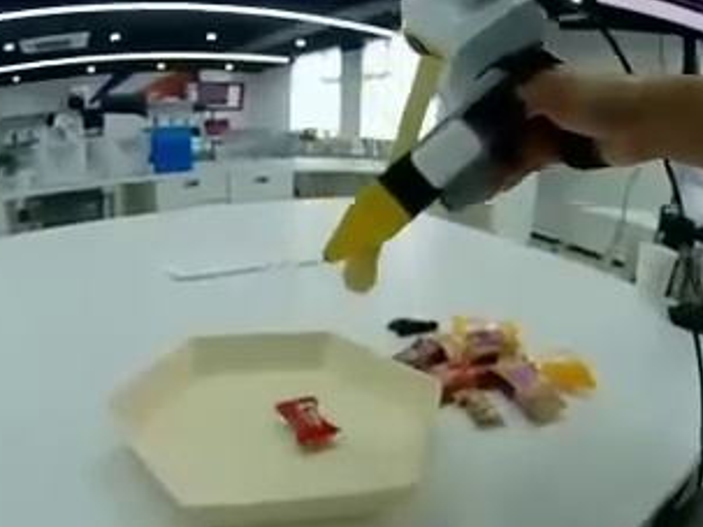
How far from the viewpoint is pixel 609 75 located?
0.233 meters

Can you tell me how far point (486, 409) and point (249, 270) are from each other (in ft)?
1.412

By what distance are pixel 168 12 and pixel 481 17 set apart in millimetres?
6102

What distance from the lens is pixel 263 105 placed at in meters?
5.890

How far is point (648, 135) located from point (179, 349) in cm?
34.9

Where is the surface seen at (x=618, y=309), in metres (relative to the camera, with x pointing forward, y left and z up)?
(0.658, -0.402, -0.050)

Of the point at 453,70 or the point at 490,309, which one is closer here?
the point at 453,70

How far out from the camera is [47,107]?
5.270 m

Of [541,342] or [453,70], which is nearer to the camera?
[453,70]

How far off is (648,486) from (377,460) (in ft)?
0.655

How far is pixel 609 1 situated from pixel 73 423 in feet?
3.584

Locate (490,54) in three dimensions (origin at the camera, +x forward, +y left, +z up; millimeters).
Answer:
(236, -75, 112)

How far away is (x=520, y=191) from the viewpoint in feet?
14.665

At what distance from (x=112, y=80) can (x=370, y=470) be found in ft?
21.459

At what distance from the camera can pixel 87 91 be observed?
17.753 ft

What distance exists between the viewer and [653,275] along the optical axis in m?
0.715

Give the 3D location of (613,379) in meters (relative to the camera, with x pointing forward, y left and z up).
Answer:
(0.431, -0.265, -0.101)

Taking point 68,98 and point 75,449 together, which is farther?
point 68,98

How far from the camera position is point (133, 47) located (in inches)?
217.86

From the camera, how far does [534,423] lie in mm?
347

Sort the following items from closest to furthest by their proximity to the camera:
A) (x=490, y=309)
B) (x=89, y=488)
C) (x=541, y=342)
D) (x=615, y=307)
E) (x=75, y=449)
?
(x=89, y=488), (x=75, y=449), (x=541, y=342), (x=490, y=309), (x=615, y=307)

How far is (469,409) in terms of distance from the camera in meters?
0.354

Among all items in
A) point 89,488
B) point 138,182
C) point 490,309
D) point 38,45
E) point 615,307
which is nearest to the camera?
point 89,488
